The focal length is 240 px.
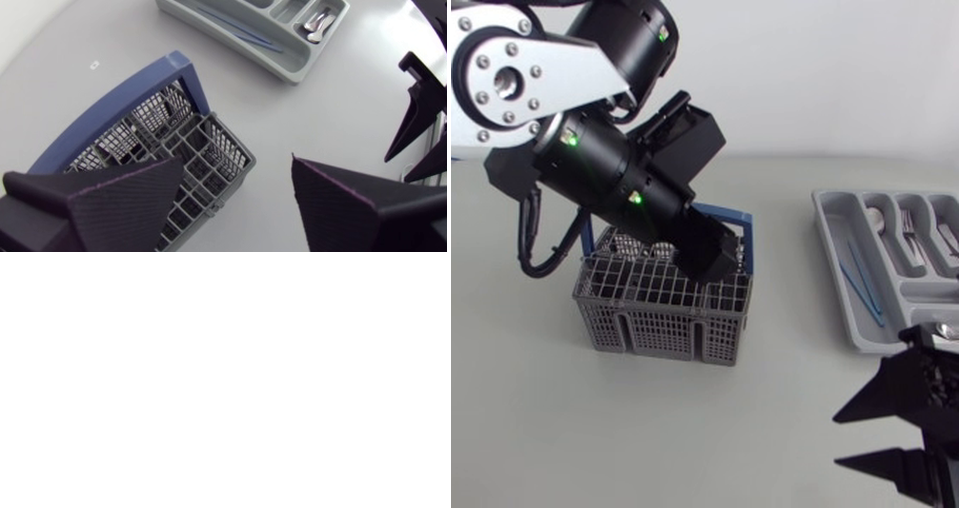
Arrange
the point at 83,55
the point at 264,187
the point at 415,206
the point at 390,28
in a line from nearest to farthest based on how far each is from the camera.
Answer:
the point at 415,206
the point at 264,187
the point at 83,55
the point at 390,28

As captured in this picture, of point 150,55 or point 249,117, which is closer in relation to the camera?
point 249,117

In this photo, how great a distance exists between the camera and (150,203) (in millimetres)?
82

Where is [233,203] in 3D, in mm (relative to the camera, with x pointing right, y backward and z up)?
(13, -312, -104)

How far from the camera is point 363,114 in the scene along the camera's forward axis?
36.0 cm

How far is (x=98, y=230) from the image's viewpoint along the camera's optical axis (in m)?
0.053

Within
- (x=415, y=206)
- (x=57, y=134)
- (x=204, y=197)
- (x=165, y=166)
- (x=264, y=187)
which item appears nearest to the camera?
(x=415, y=206)

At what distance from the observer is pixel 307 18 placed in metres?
0.432

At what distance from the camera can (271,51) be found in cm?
40.7

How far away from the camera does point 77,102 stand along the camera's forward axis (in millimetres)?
371

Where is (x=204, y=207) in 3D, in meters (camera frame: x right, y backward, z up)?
(-0.017, -0.196, -0.070)

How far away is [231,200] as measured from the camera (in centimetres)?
31.3

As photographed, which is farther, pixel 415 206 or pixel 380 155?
pixel 380 155

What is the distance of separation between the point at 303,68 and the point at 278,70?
1.74 inches

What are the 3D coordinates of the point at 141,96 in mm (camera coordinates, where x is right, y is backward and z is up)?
(-49, -135, 16)

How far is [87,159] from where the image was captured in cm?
21.3

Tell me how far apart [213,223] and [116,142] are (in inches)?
6.47

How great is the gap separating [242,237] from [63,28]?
580mm

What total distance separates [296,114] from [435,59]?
17.98 inches

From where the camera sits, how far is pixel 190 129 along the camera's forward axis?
0.741ft

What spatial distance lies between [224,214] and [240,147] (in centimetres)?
13.5

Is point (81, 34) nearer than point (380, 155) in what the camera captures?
No

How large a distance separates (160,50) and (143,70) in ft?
0.978
